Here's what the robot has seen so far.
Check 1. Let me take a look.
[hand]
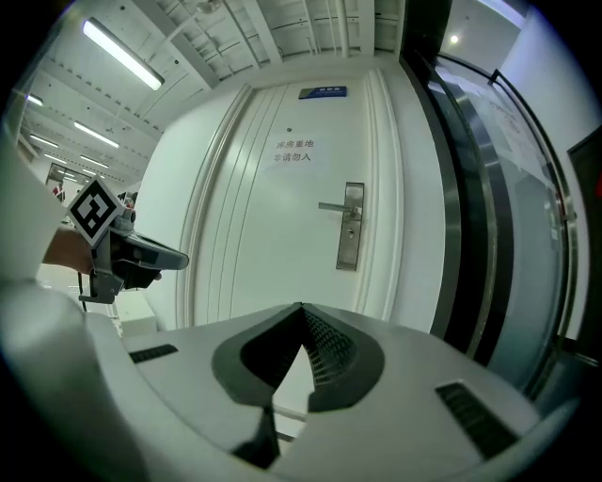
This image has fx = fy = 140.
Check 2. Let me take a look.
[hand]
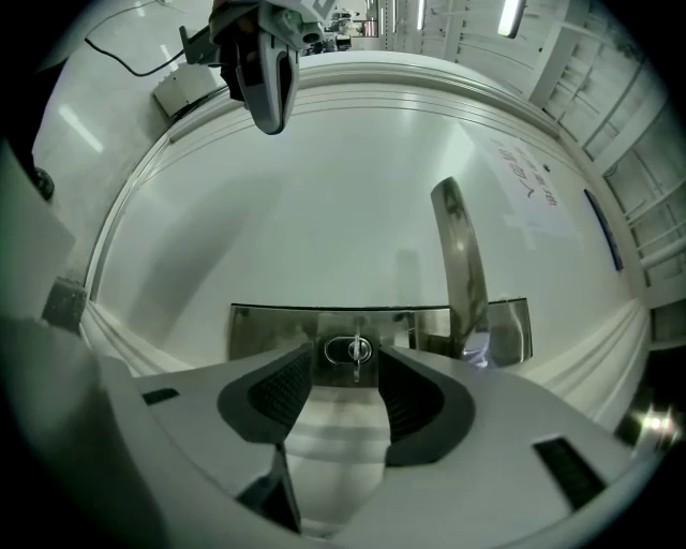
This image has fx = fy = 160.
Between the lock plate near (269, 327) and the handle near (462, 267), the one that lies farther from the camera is the lock plate.
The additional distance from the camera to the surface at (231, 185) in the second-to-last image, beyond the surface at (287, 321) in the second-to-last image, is 605 millimeters.
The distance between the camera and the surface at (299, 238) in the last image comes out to 181 millimeters.
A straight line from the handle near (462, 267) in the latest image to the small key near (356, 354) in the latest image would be 107 millimeters long.
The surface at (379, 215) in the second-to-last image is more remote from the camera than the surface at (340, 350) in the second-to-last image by 401 millimeters.
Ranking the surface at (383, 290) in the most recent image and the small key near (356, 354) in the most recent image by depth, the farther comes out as the surface at (383, 290) in the most recent image.
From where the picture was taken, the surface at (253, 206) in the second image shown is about 205 millimeters away.
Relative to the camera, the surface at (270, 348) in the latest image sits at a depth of 140 millimeters.
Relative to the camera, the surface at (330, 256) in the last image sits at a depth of 171 millimeters.
